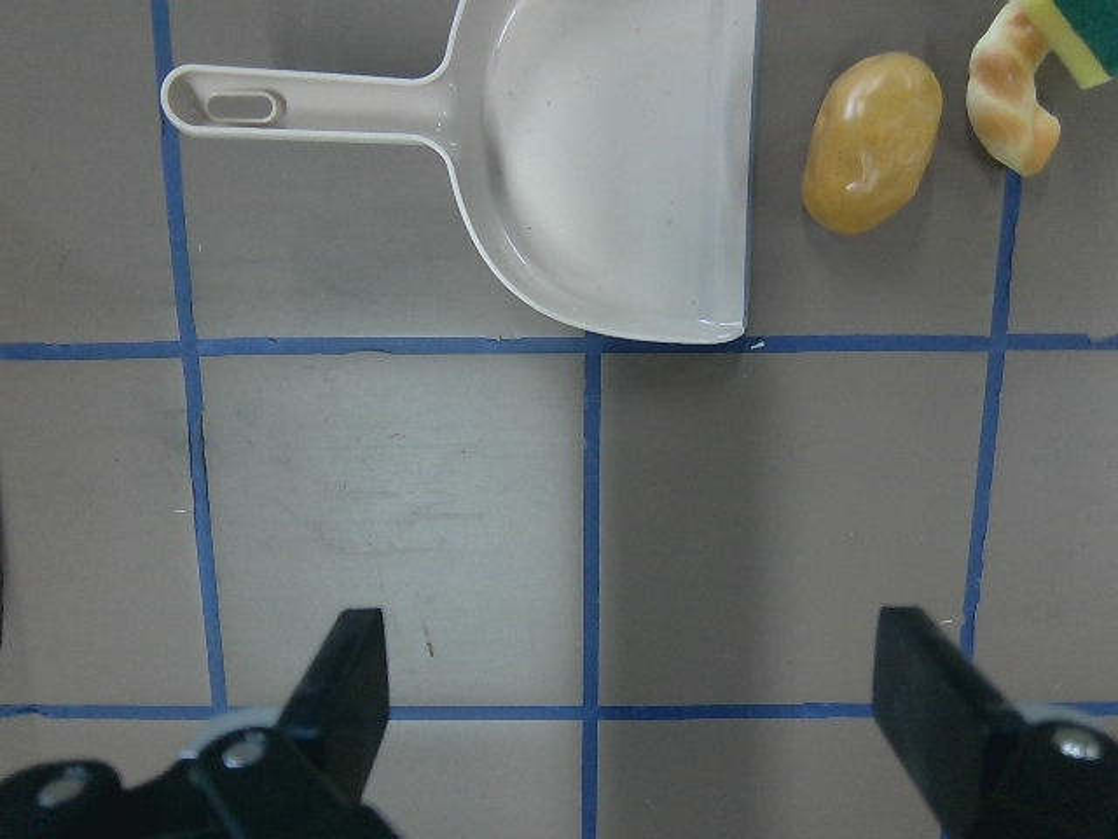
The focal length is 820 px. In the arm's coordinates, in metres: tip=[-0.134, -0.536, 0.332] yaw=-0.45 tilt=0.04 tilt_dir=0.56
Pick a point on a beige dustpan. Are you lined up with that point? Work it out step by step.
Beige dustpan: pixel (612, 158)
Going straight down, the gripper lands at: (594, 384)
Offset right in the picture ≈ 0.011 m
Offset up in the picture ≈ 0.130 m
Picture right, in the arm's axes = (cos(yaw), sin(yaw)) = (cos(-0.45), sin(-0.45)) = (0.900, -0.435)
Picture up, in the arm's axes = (-sin(yaw), cos(yaw)) = (0.435, 0.900)
Move = offset right × picture right + offset up × picture up = 0.011 × (0.900, -0.435) + 0.130 × (0.435, 0.900) = (0.066, 0.112) m
Target = tip + move = (-0.134, -0.536) + (0.066, 0.112) = (-0.068, -0.424) m
Length of the move = √(0.066² + 0.112²) = 0.130 m
Lined up (within 0.02 m)? 0.130 ≥ 0.02, so no
